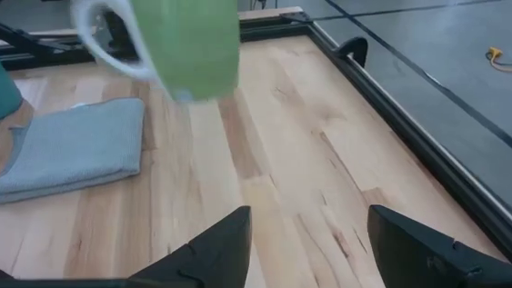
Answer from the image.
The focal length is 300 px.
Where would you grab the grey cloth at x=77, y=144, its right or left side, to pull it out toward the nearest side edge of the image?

left

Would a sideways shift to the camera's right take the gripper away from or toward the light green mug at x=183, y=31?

away from

